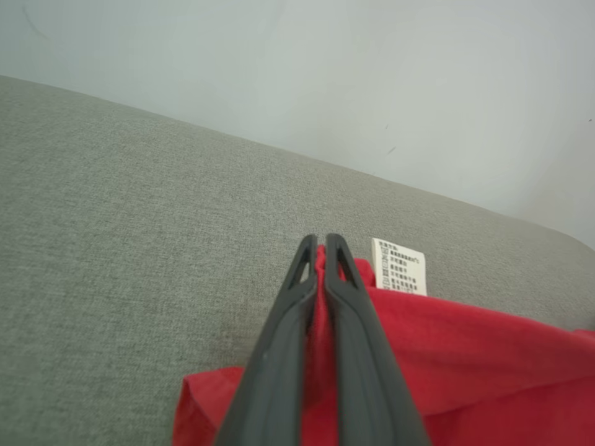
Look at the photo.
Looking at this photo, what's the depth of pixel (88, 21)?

387 millimetres

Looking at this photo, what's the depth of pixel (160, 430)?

117 millimetres

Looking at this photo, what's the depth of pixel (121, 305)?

145 millimetres

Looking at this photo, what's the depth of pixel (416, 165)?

576 millimetres

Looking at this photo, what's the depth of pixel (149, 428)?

116 millimetres

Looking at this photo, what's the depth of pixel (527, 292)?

282 millimetres

